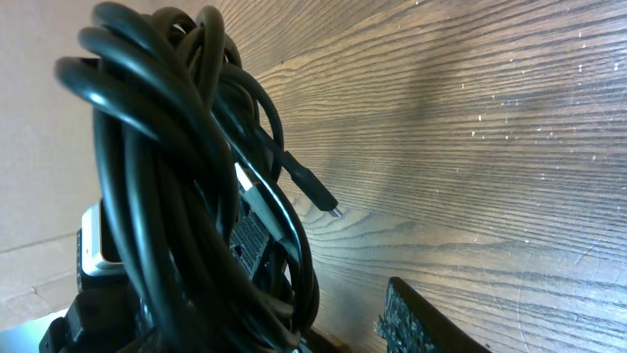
In this image, the depth of the spot at (272,192) is roughly 5.1 in.
As for the spot at (500,116) and the spot at (86,158), the farther away is the spot at (86,158).
The distance from the camera to the spot at (471,140) is 8.1 in.
The distance separating the spot at (272,192) and the spot at (563,146) is roughly 6.1 in.
The vector from the spot at (500,116) to the spot at (250,319) has a length of 7.2 in.
